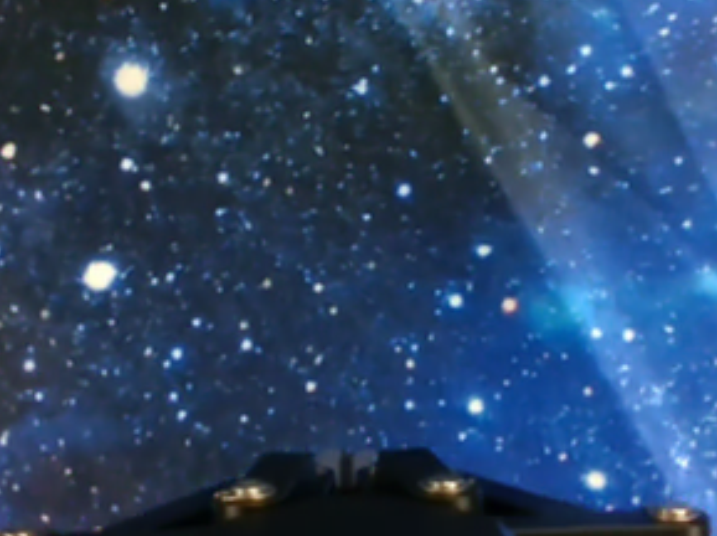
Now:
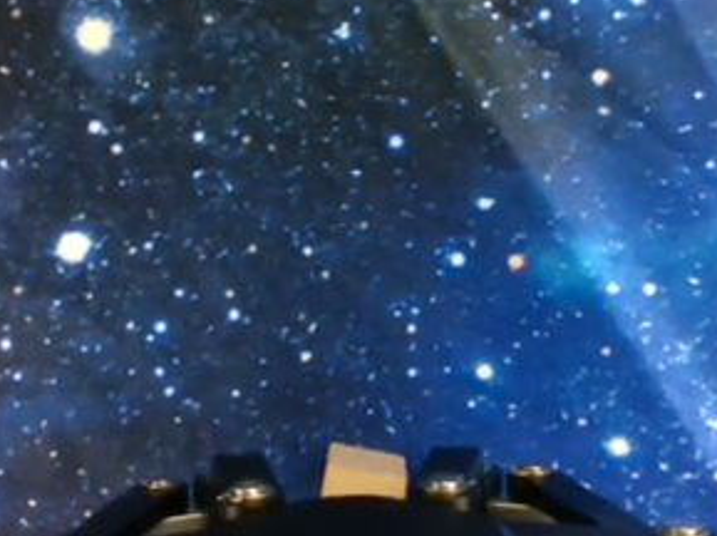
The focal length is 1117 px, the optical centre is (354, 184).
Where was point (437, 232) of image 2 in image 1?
[438, 274]
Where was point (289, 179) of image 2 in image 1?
[304, 220]
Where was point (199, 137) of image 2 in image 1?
[223, 178]
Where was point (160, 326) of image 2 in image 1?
[176, 353]
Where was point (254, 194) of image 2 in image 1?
[271, 233]
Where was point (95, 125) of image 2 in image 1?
[127, 162]
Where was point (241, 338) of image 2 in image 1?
[252, 367]
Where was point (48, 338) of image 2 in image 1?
[70, 361]
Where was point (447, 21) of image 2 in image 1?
[457, 82]
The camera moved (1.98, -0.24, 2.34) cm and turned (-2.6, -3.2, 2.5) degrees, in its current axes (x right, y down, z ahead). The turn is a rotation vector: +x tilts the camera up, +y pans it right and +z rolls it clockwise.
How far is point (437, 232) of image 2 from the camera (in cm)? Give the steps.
Match in image 1: (438, 274)
Lens distortion: small
Without the rotation = (438, 274) rotated by (2.6, 3.2, -2.5) degrees = (504, 218)
Shift in x = 504 - 437 = 67 px
Pixels from centre = 504 - 354 = 150 px
Depth = (focal length * move right - pixels from centre * move ahead) / shift = (1117 * 1.98 - 150 * 2.34) / 67 = (2211.66 - 351) / 67 = 1860.66 / 67 = 27.8 cm
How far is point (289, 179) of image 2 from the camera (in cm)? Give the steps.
Match in image 1: (304, 220)
Lens distortion: small
Without the rotation = (304, 220) rotated by (2.6, 3.2, -2.5) degrees = (367, 170)
Shift in x = 367 - 289 = 78 px
Pixels from centre = 367 - 354 = 13 px
Depth = (focal length * move right - pixels from centre * move ahead) / shift = (1117 * 1.98 - 13 * 2.34) / 78 = (2211.66 - 30.42) / 78 = 2181.24 / 78 = 28.0 cm
